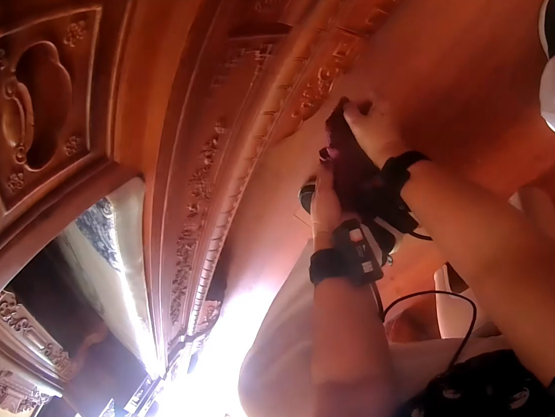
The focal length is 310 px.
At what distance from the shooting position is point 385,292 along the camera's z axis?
2.278ft

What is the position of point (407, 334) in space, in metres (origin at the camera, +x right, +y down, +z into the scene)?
(0.301, 0.314, 0.661)

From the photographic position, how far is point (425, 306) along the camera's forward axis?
2.402 feet

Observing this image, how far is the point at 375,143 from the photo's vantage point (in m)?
0.35

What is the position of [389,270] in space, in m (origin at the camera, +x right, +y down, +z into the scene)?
(0.258, 0.148, 0.679)

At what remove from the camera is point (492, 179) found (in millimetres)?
442

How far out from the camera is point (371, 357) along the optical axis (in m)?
0.28

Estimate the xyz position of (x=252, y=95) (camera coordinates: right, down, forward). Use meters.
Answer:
(-0.034, -0.127, 0.341)

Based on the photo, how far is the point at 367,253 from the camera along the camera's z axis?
31.7 centimetres

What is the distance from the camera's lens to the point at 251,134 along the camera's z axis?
39.5 cm

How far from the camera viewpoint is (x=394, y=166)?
0.32 metres

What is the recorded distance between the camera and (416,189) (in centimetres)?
29.2
